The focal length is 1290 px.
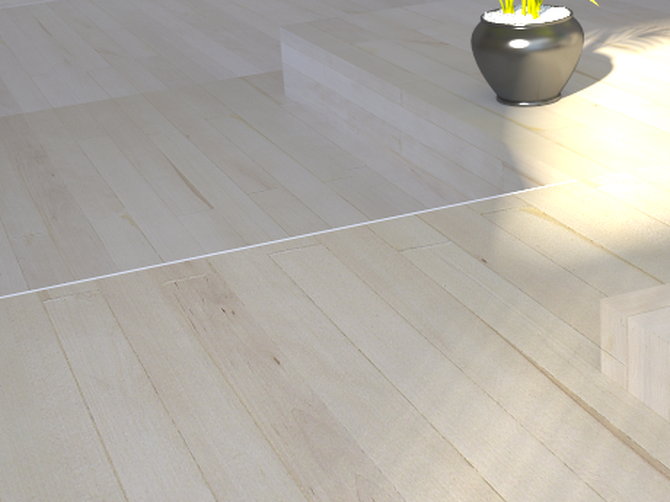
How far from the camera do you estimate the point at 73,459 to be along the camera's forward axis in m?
1.94

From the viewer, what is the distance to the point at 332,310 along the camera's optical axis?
7.79 feet

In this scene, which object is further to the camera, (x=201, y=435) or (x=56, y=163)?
(x=56, y=163)

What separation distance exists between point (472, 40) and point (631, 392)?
1.69 meters

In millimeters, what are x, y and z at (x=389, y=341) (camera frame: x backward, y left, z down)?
(-2245, -92, 154)

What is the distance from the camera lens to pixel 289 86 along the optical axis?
4.78 meters

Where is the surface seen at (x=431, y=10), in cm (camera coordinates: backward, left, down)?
(-479, -36, -89)

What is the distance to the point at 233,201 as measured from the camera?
3764 millimetres

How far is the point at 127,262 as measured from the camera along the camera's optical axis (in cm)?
338

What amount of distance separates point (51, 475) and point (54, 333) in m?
0.50

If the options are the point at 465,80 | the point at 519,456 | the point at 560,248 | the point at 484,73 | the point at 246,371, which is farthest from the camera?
the point at 465,80

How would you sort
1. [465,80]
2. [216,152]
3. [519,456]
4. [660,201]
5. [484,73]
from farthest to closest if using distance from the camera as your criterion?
[216,152] → [465,80] → [484,73] → [660,201] → [519,456]

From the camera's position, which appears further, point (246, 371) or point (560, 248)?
point (560, 248)

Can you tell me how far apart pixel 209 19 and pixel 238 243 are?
10.1ft

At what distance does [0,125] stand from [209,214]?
1.44 metres

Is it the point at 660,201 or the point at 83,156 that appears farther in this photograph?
the point at 83,156

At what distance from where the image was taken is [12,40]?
6227 mm

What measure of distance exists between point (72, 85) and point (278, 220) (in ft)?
6.56

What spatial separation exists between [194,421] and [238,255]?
683mm

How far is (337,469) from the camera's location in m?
1.87

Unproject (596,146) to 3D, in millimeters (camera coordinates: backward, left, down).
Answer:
(-3157, -628, -255)

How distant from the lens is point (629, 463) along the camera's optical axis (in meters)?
1.84

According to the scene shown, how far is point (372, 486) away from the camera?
1.82m
